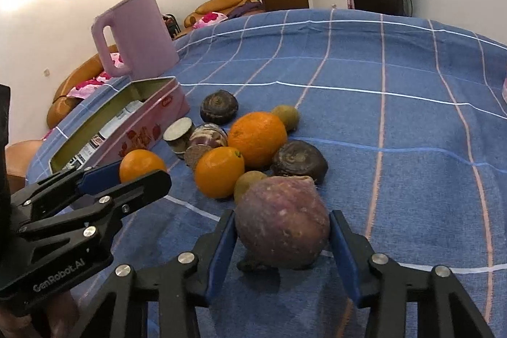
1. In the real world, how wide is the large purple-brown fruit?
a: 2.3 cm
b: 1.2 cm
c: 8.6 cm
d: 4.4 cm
d
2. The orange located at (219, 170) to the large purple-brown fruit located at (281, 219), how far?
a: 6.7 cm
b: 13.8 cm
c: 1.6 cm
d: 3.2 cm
a
